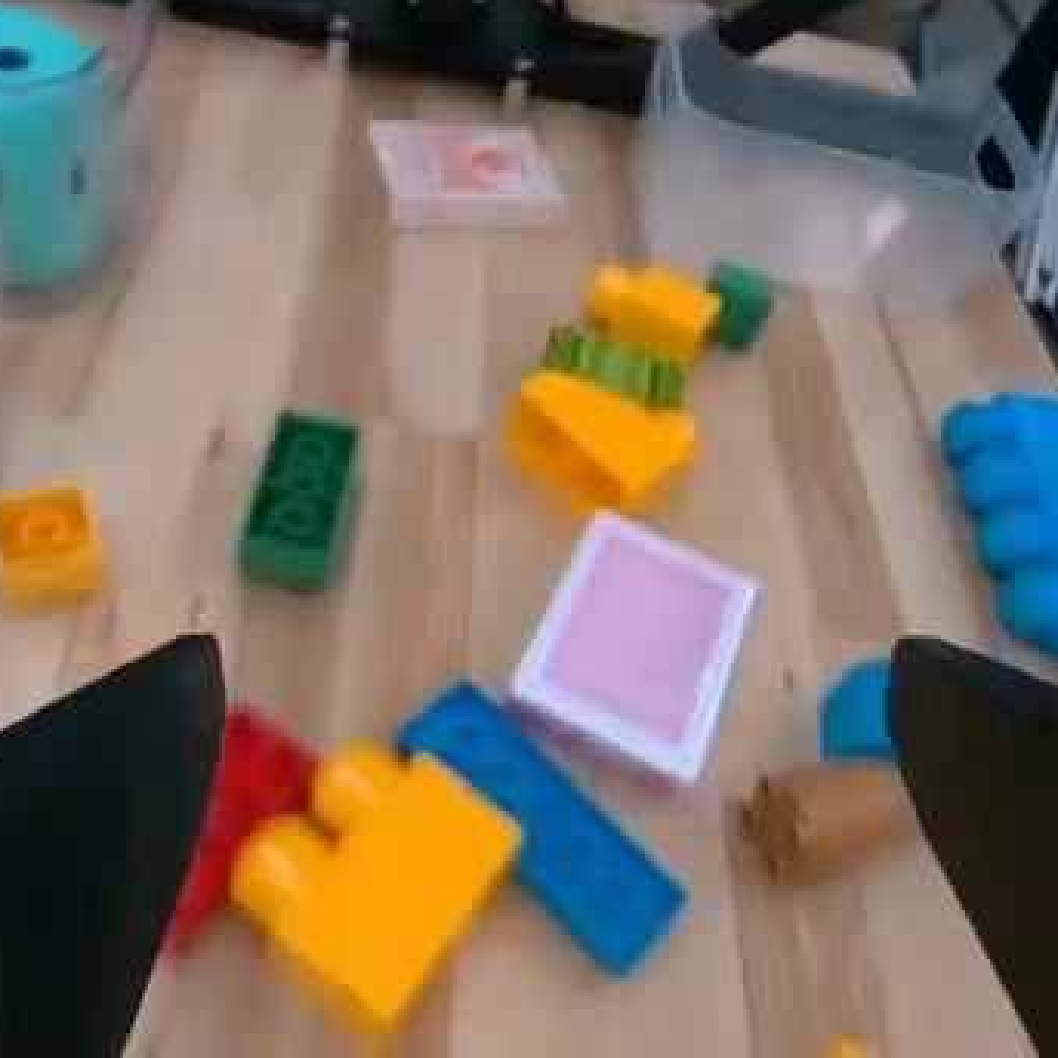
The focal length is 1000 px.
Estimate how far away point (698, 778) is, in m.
0.34
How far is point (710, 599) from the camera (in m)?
0.36
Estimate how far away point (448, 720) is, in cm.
31.9
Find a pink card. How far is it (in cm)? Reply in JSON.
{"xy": [633, 640], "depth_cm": 34.7}
